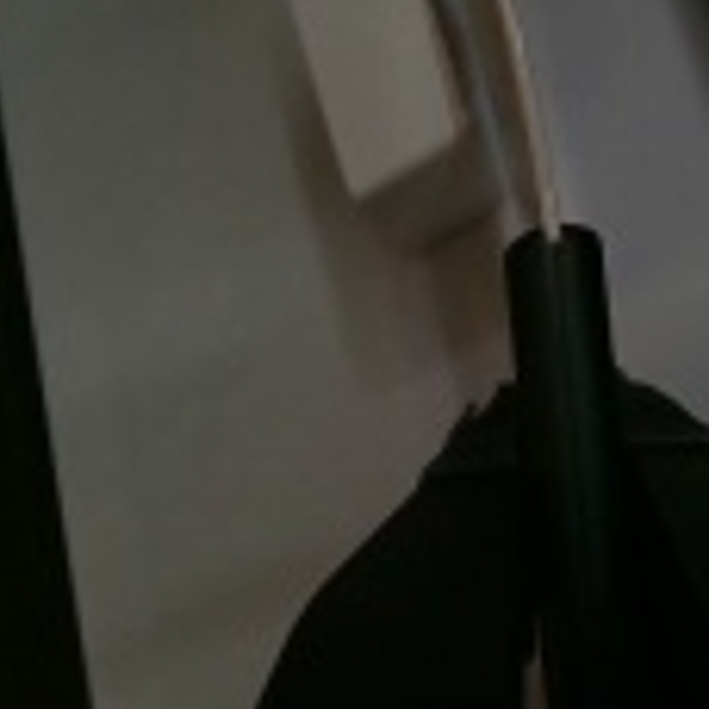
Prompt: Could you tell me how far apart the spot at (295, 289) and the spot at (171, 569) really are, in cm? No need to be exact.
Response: 5

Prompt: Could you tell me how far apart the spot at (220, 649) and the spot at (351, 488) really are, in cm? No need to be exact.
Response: 4

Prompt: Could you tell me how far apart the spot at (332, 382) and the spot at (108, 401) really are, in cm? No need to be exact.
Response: 5

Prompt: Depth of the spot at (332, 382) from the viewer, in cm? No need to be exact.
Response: 20

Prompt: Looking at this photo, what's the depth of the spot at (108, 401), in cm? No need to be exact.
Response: 21

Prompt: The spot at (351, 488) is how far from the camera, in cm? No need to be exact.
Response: 20

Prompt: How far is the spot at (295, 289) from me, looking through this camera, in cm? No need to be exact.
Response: 20

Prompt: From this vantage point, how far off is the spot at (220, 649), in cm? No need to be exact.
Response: 20

